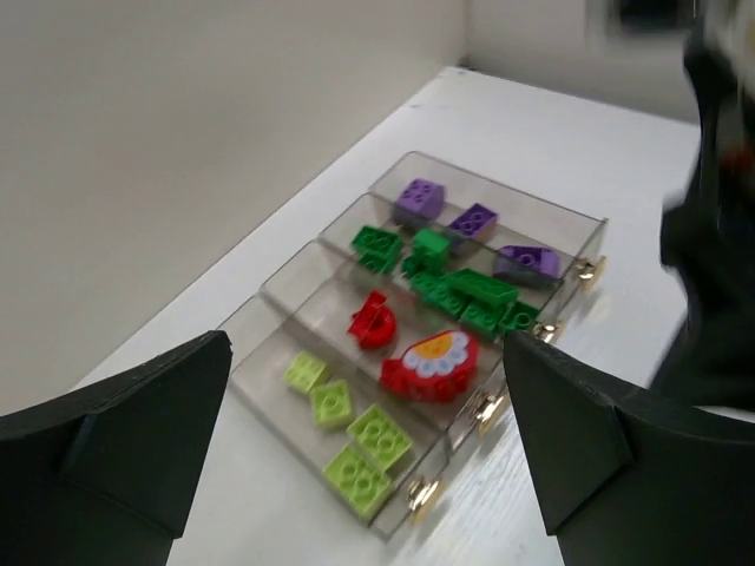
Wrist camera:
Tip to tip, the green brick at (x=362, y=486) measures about 5.1 centimeters.
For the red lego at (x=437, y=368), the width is 5.0 centimeters.
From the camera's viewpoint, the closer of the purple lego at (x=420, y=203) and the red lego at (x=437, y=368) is the red lego.
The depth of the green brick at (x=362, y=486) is 35.5 centimeters.
